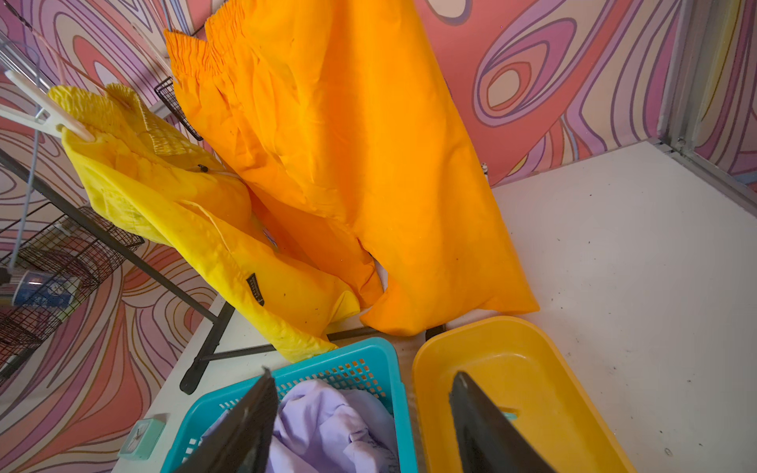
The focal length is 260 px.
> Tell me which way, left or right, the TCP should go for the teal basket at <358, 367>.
Left, as far as I can tell.
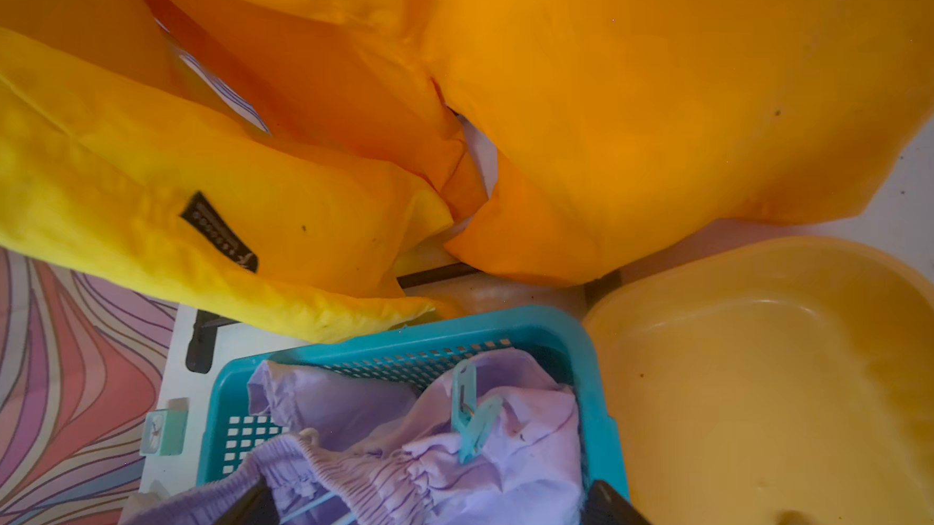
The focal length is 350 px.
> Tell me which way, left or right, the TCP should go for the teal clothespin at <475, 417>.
Right, as far as I can tell.
